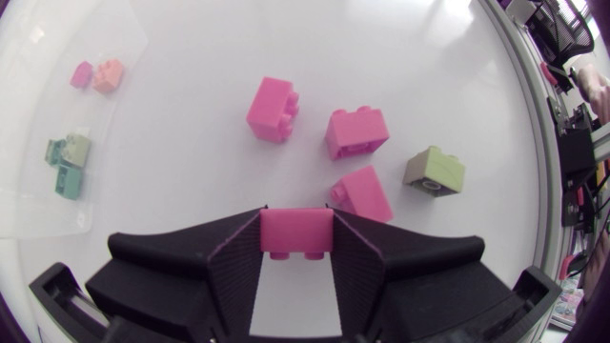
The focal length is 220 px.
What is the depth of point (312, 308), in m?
0.117
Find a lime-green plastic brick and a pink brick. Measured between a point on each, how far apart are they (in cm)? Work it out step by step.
Lime-green plastic brick: at (435, 168), depth ≈ 10.8 cm
Pink brick: at (274, 109), depth ≈ 12.2 cm
Gap across the image ≈ 10.0 cm
Depth gap = 12.2 - 10.8 = 1.4 cm
Straight-line distance = √(gap across the image² + depth gap²) = √(10.0² + 1.4²) = 10.1 cm
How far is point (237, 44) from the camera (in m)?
0.176
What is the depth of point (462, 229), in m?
0.126
